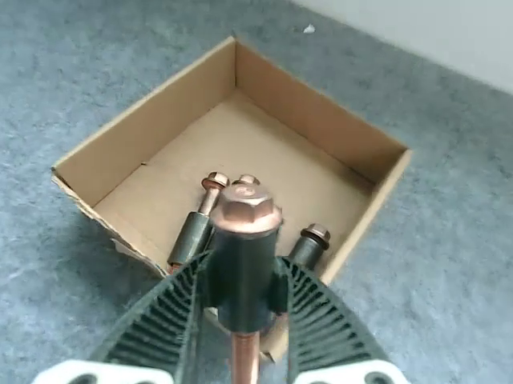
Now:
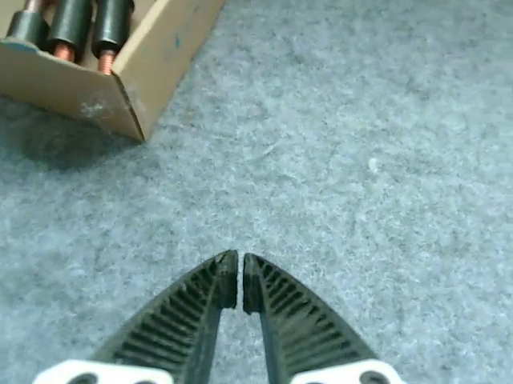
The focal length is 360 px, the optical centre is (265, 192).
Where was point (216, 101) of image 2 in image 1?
hidden
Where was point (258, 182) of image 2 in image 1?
out of view
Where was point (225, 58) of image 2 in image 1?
[347, 292]
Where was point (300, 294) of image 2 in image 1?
on the gripper
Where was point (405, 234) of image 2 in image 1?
out of view
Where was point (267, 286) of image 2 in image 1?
on the gripper
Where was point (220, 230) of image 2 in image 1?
out of view
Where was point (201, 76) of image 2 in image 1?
hidden
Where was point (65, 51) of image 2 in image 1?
hidden
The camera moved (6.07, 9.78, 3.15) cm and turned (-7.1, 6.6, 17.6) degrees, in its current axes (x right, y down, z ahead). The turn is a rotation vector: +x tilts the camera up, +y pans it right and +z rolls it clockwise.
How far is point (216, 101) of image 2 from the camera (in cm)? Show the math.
Match in image 1: hidden, so can't triangulate
Depth by eye ≈ 19.7 cm
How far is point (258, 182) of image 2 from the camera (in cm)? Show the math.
Match in image 1: out of view, so can't triangulate
Depth by eye ≈ 17.9 cm
